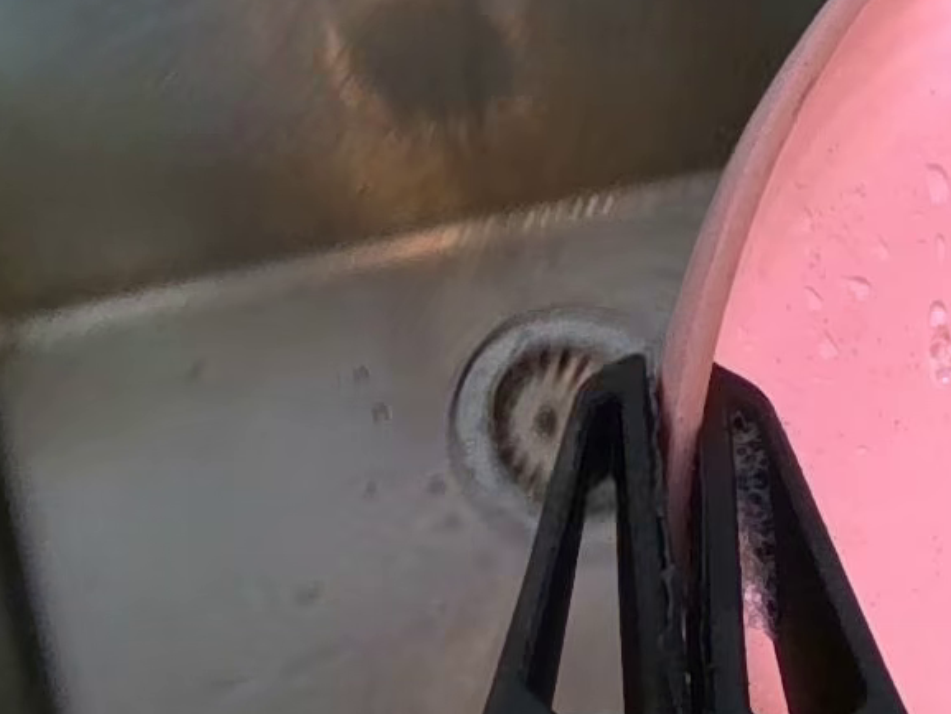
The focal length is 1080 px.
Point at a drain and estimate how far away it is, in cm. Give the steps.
Position in the image: (539, 358)
Endpoints: (472, 487), (585, 311)
Apparent size = sqrt((585 - 472)**2 + (487 - 311)**2) = 209 px
Real size ~ 9.7 cm
Depth = focal length * real size / apparent size = 1080 * 9.7 / 209 = 50.1 cm
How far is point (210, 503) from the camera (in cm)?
43.0
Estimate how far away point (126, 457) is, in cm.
42.7
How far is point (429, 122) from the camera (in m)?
0.405
